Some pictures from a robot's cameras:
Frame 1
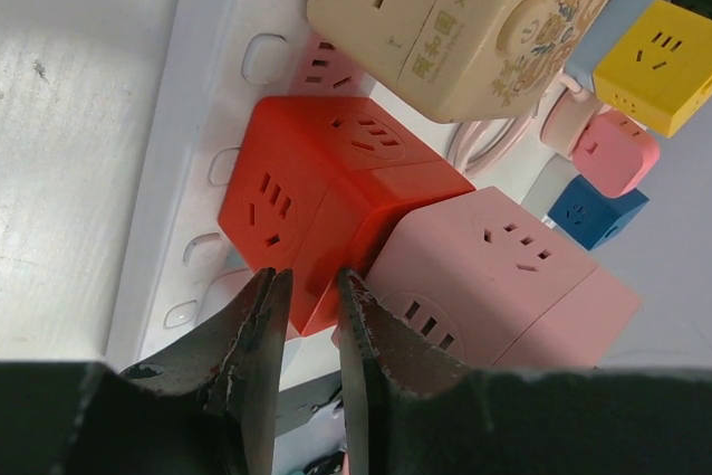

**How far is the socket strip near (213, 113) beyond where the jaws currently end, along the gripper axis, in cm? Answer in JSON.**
{"estimate_cm": 4.7}

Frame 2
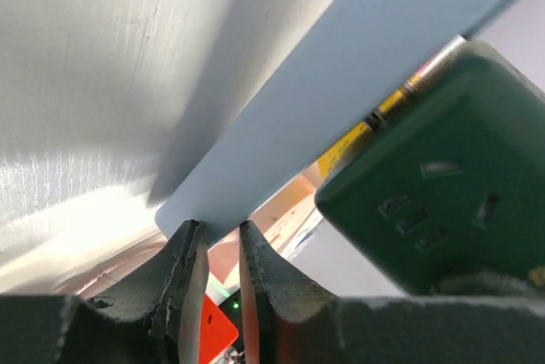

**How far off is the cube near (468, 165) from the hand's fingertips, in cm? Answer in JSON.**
{"estimate_cm": 8.6}

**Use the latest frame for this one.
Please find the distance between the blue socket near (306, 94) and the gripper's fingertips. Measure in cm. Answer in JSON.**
{"estimate_cm": 6.3}

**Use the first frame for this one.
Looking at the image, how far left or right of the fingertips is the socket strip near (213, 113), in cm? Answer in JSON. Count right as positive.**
{"right_cm": -3.0}

